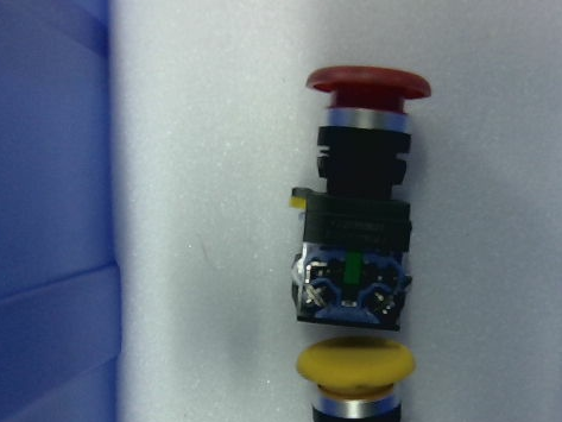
<question>depth of the yellow button @ x=358, y=364
(Unit: centimeters) Round it. Number only.</question>
<answer>18</answer>
<question>From end to end, how long is the yellow button @ x=358, y=364? (Unit: centimeters) Round it. Number only.</question>
<answer>4</answer>
